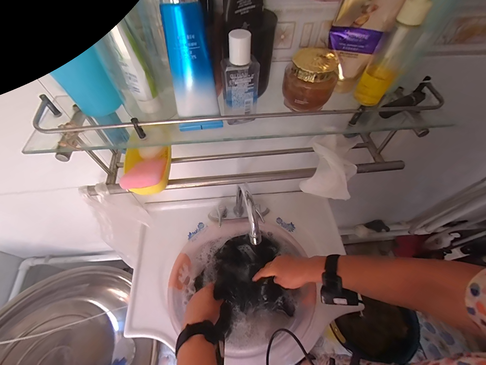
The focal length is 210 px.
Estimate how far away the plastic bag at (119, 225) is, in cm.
47.6
